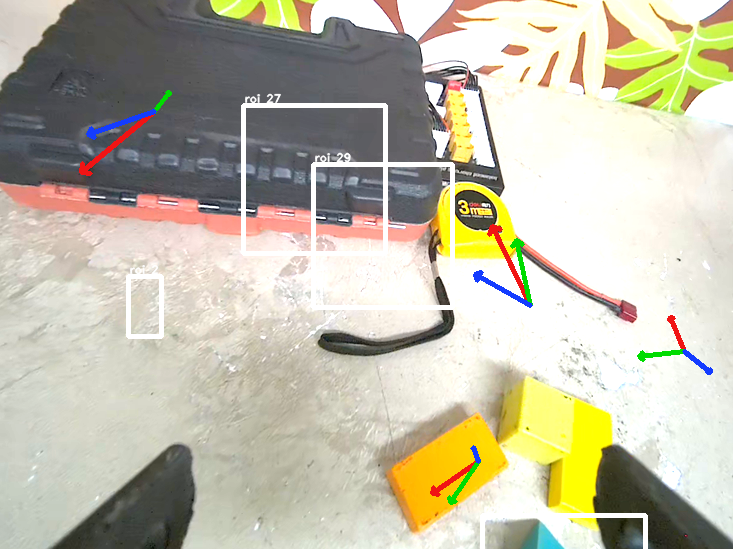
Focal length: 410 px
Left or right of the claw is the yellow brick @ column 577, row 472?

right

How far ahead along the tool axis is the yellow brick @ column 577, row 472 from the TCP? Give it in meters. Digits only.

0.081

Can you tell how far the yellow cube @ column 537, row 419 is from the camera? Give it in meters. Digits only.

0.216

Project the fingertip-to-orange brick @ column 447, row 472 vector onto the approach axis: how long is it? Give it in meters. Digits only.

0.073

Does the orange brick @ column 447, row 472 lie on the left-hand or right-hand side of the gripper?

right

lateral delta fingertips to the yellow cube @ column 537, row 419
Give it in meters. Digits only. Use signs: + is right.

0.078

